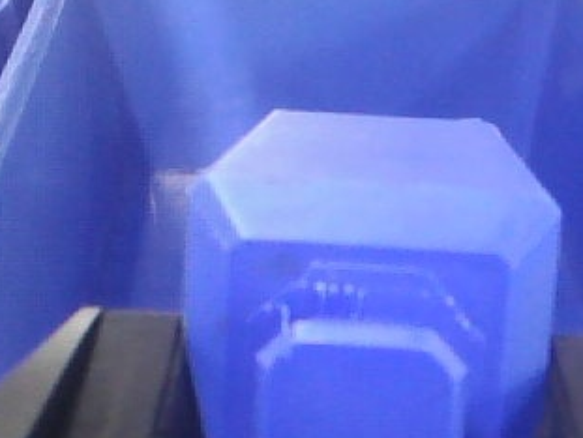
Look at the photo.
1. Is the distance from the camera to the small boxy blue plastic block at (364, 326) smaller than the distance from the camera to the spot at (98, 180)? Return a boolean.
True
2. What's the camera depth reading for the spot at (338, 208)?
About 9.9 cm
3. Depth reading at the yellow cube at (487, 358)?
Can't see any yellow cube
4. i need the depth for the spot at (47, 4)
About 54.6 cm
